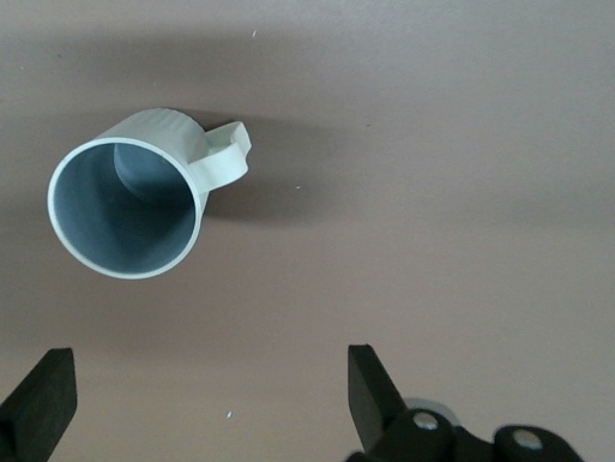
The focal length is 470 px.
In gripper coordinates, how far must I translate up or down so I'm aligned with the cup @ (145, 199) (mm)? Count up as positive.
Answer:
+26
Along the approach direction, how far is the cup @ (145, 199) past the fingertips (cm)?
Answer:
19.3
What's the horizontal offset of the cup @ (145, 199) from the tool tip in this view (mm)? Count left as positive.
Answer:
+62
